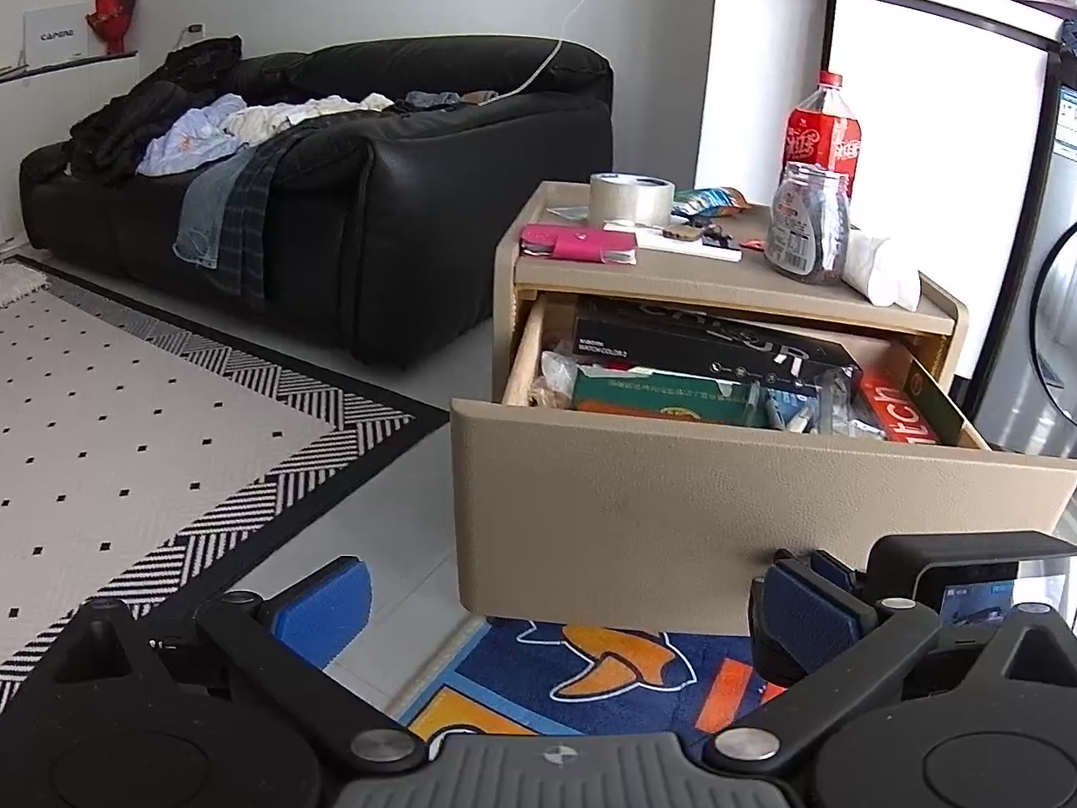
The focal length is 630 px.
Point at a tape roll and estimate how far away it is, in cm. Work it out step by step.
Location: (618, 197)
Edge pixels: (589, 198), (672, 200)
Size in pixels = sqrt((672 - 589)**2 + (200 - 198)**2) = 83 px
Physical size ~ 8.7 cm
Distance from the camera = focal length * physical size / size in pixels = 630 * 8.7 / 83 = 66.0 cm
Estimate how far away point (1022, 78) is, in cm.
84.2
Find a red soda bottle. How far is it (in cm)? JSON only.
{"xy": [822, 125], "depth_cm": 62.3}
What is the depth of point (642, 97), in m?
1.78
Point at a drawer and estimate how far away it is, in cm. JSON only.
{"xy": [609, 521], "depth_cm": 34.6}
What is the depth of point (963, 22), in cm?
85.3
